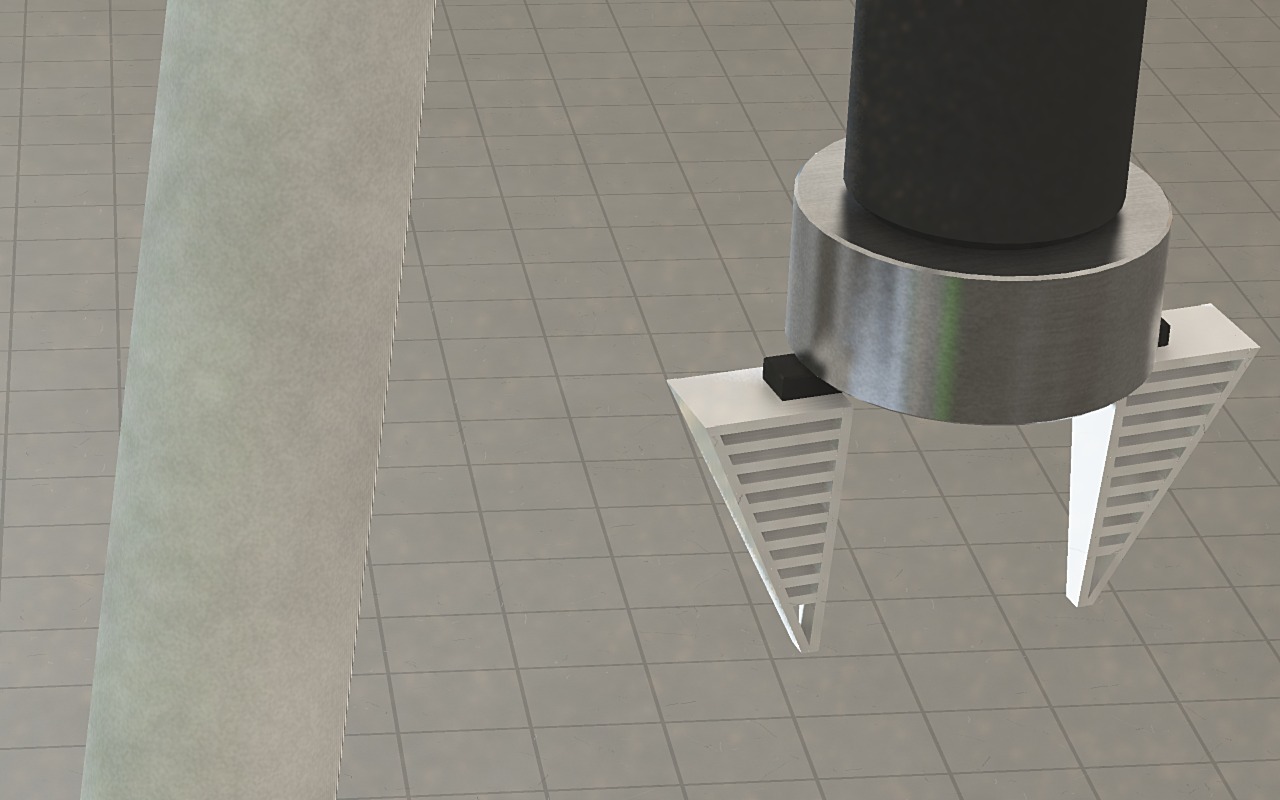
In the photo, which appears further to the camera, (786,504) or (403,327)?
(403,327)

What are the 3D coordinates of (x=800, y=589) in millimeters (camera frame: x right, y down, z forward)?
(37, 44, 879)

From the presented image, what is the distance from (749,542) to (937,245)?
0.290 ft

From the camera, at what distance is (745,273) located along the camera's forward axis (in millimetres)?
1732

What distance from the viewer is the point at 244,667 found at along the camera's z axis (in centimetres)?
65.2

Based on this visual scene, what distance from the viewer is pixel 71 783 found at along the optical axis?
1267mm

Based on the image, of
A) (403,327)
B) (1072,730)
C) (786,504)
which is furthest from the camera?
(403,327)

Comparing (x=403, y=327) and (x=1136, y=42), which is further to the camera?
(x=403, y=327)

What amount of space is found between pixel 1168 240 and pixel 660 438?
718 millimetres

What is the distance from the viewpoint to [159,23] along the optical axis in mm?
2070

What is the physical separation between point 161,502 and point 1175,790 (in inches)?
27.30

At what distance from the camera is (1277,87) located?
2.012m

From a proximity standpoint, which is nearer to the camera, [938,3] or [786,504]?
[938,3]

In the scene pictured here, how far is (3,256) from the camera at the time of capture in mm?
1729

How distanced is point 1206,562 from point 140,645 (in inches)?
33.54

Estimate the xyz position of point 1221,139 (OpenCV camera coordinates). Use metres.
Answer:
(0.294, -0.132, 1.929)

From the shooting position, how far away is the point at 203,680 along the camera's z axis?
2.139 ft

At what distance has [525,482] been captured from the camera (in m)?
1.507

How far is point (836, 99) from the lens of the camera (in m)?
1.974

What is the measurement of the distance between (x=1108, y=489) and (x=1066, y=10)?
0.140 m

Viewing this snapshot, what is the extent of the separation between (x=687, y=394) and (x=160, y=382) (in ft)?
0.733

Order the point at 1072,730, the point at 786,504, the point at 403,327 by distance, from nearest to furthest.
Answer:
the point at 786,504 → the point at 1072,730 → the point at 403,327

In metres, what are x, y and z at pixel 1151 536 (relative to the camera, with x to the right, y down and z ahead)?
(0.197, 0.053, 1.473)
